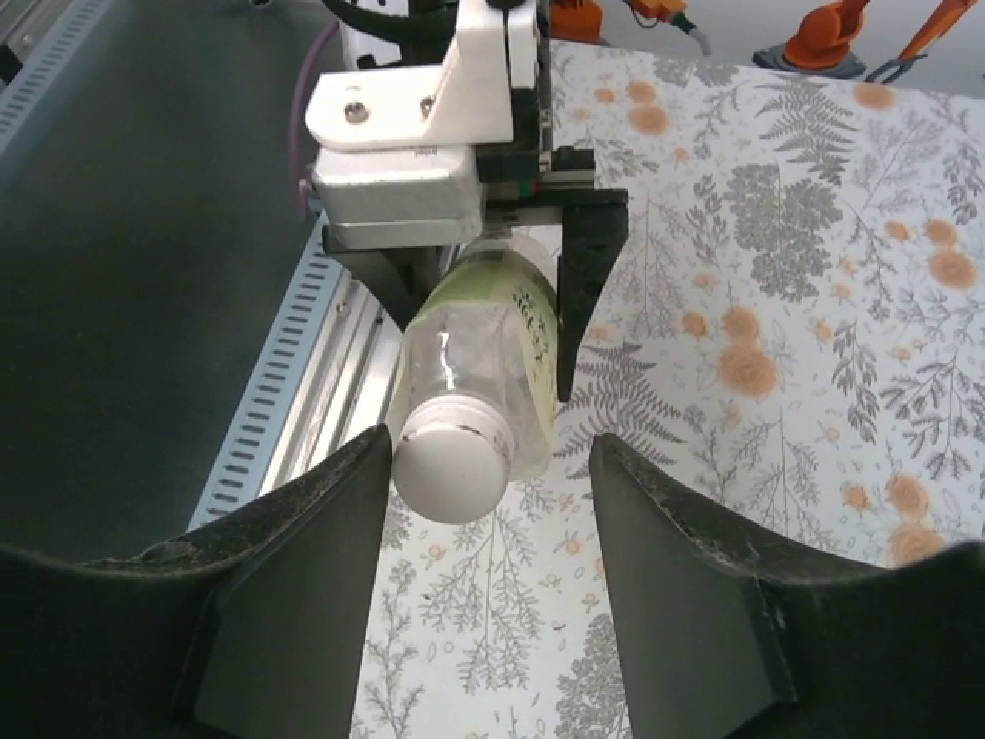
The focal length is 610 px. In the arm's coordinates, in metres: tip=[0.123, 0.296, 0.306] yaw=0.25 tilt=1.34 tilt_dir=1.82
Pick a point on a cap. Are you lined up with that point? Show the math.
Cap: at (451, 454)
Spot straight below the gripper: (488, 444)
Error right in the image: about -0.008 m
Error up in the image: about -0.003 m
Image right, in the arm's axes = (cos(yaw), sin(yaw)) = (cos(0.25), sin(0.25)) = (0.969, 0.247)
Image up, in the arm's axes = (-sin(yaw), cos(yaw)) = (-0.247, 0.969)
Move = error right * image right + error up * image up = -0.008 * (0.969, 0.247) + (-0.003) * (-0.247, 0.969) = (-0.007, -0.005) m
Goal = tip + move = (0.123, 0.296) + (-0.007, -0.005) = (0.116, 0.291) m
Length of the move = sqrt((-0.007)^2 + (-0.005)^2) = 0.009 m
Lined up (within 0.02 m)? 0.009 < 0.02, so yes
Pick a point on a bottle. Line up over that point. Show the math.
Bottle: at (485, 351)
Spot straight below the gripper: (488, 444)
Error right in the image: about -0.001 m
Error up in the image: about 0.032 m
Image right, in the arm's axes = (cos(yaw), sin(yaw)) = (cos(0.25), sin(0.25)) = (0.969, 0.247)
Image up, in the arm's axes = (-sin(yaw), cos(yaw)) = (-0.247, 0.969)
Move = error right * image right + error up * image up = -0.001 * (0.969, 0.247) + 0.032 * (-0.247, 0.969) = (-0.009, 0.031) m
Goal = tip + move = (0.123, 0.296) + (-0.009, 0.031) = (0.114, 0.327) m
Length of the move = sqrt((-0.009)^2 + 0.031^2) = 0.032 m
Already lined up (within 0.02 m)? 0.032 >= 0.02, so no
